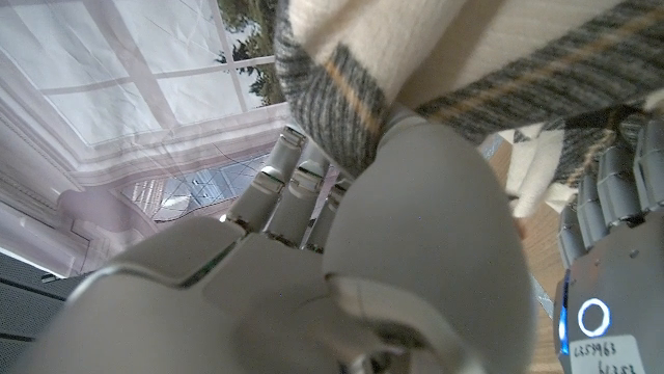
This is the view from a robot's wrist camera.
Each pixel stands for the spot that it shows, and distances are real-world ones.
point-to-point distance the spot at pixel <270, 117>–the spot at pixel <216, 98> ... 102 millimetres
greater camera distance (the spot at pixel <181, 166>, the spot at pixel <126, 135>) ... The spot at pixel <181, 166>
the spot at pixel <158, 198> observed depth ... 508 millimetres
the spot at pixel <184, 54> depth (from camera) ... 349 millimetres
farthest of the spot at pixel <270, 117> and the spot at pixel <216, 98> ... The spot at pixel <270, 117>
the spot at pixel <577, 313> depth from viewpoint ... 157 millimetres
